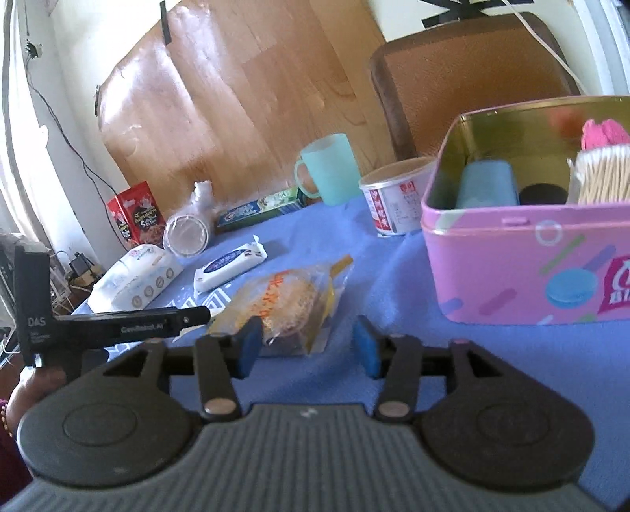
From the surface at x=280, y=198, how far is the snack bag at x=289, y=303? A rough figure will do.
15 in
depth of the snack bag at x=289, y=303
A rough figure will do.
7 in
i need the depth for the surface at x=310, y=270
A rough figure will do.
9 in
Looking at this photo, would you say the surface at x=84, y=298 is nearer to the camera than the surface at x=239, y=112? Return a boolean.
false
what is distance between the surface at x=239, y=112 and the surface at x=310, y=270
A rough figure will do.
19 in
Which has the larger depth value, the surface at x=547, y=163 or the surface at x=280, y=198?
the surface at x=280, y=198
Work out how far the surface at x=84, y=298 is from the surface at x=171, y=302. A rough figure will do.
24 in
